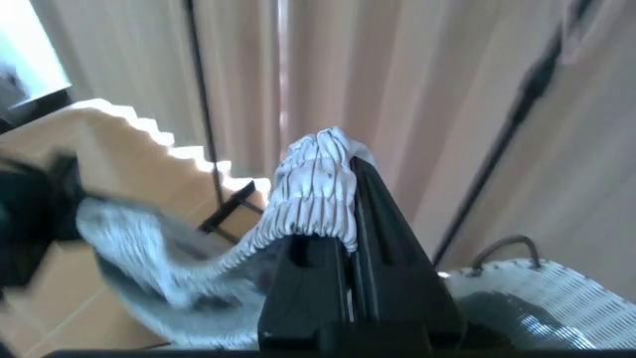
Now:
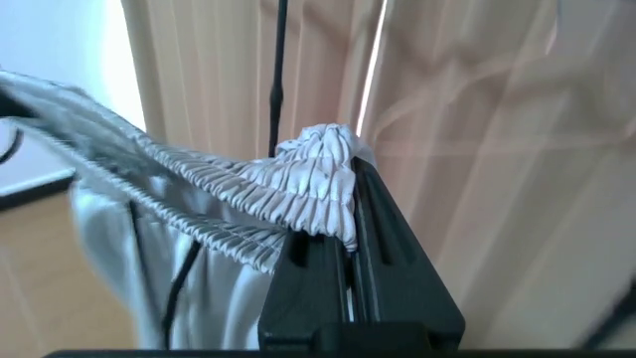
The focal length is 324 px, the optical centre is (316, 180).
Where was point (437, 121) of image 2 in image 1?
out of view
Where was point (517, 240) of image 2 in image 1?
[444, 97]
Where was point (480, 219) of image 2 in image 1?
[411, 83]
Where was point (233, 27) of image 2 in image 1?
out of view
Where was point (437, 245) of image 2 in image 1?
[376, 119]
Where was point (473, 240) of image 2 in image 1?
[407, 106]
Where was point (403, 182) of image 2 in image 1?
[336, 58]
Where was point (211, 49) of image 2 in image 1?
out of view
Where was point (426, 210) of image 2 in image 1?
[361, 84]
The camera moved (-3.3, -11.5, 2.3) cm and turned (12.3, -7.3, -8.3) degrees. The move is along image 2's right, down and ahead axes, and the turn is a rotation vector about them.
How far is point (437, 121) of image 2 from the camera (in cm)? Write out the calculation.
Match in image 1: out of view, so can't triangulate
Depth ≈ 69.5 cm
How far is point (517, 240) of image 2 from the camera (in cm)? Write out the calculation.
Match in image 1: (444, 97)
Lens distortion: small
Without the rotation = (444, 97) rotated by (-12.3, 7.3, 8.3) degrees = (497, 188)
Shift in y = 188 - 240 = -52 px
Pixels from centre = 188 - 180 = 8 px
Depth = (focal length · move down - pixels from centre · move ahead) / shift = (324 · (-11.5) - 8 · 2.3) / (-52) = (-3726 - 18.4) / (-52) = -3744.4 / (-52) = 72.0 cm
